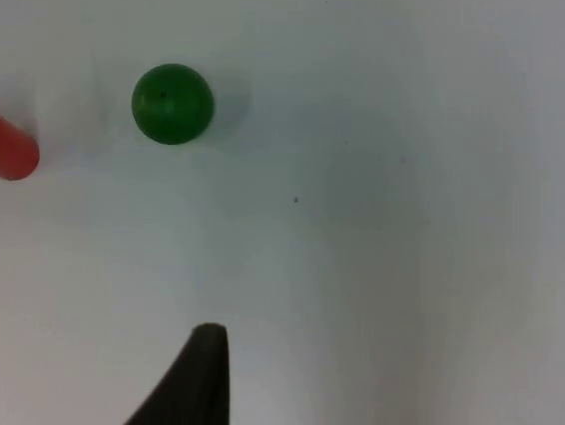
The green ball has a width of 1.7 inches.
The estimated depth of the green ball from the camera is 12.3 inches.
